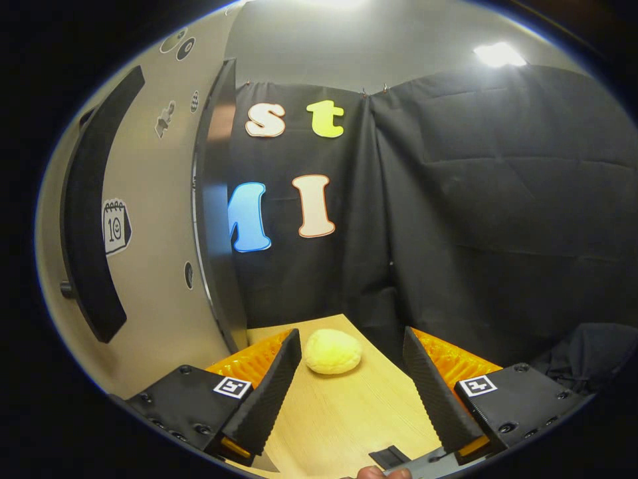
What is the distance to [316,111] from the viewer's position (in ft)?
1.156

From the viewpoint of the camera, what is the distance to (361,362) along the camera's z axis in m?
0.209

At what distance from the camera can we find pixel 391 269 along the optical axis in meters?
0.355

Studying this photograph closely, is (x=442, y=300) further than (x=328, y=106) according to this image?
No

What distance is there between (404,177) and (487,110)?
0.646ft

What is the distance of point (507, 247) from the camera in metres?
0.198

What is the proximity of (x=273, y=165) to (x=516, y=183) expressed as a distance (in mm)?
369

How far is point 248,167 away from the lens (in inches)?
12.54

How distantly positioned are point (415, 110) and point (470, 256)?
297 mm

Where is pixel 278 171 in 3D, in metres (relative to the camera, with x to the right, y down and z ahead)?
(-0.072, -0.128, 0.337)

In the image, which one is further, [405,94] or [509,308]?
[405,94]

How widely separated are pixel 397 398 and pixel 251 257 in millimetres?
295

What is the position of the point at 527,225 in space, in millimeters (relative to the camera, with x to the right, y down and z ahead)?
(262, -23, 172)

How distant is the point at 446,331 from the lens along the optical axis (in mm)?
266

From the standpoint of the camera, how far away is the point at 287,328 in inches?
12.14

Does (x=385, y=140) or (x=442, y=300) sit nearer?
(x=442, y=300)

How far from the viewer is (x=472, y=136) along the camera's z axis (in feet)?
0.692

